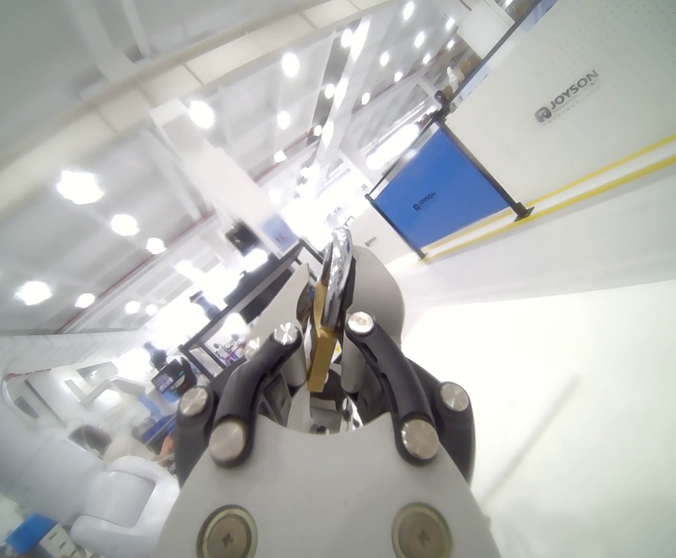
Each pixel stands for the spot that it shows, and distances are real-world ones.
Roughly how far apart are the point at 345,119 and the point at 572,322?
6.014 meters

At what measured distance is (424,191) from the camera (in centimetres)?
266.9

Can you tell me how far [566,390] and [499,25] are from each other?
6.489m

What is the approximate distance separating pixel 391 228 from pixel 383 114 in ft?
14.763

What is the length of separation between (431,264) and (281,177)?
4.191 meters

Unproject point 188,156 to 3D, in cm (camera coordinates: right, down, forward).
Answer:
(-178.8, -134.3, 308.0)

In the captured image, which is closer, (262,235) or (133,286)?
(262,235)

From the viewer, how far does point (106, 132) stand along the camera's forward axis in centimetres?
235.4

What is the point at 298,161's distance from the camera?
585.5 cm

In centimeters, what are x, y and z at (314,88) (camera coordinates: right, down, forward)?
(-35.3, -322.3, 456.8)

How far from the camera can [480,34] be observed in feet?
14.711

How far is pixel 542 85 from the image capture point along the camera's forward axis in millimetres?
1466

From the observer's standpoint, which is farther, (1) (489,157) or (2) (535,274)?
(1) (489,157)

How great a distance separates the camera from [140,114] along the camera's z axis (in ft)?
8.088

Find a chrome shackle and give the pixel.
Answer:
(338, 276)

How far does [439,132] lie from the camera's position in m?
2.140

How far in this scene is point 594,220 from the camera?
1360 millimetres

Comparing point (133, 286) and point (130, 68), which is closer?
point (130, 68)
